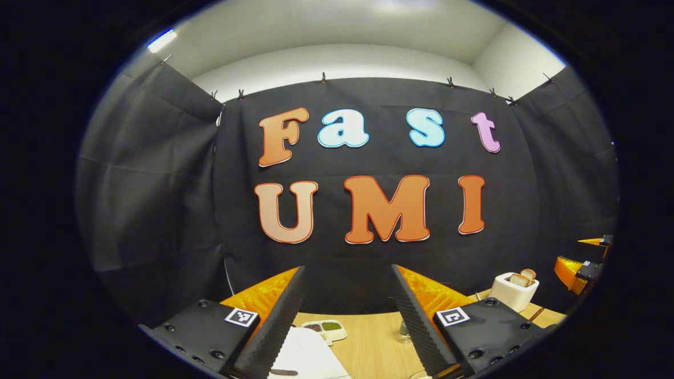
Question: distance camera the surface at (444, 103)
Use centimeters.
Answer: 70.2cm.

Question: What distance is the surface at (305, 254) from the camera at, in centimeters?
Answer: 75.1cm.

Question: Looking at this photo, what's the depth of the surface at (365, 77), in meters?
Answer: 0.805m.

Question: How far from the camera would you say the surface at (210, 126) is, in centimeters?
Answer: 87.2cm.

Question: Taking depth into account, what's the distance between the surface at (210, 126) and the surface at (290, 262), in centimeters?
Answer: 101.3cm.

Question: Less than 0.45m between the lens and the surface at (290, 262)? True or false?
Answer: False.

